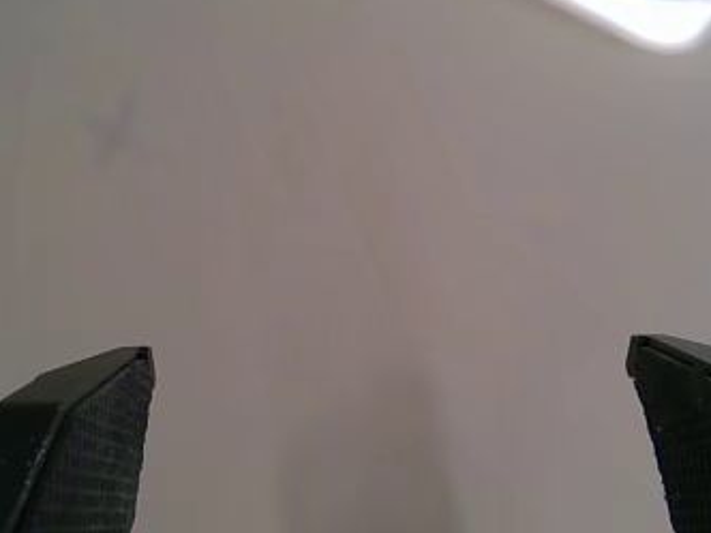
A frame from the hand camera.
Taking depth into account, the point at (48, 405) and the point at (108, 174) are 183 mm apart.
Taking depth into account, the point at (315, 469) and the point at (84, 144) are 129 mm apart.
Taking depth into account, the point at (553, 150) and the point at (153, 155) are 121 mm apart.
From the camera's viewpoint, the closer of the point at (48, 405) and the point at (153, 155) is the point at (48, 405).
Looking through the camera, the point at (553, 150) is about 259 mm away.
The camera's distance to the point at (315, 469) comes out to 194 mm.
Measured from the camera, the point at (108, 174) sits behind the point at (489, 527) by 65 mm.
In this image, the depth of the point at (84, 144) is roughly 257 mm.
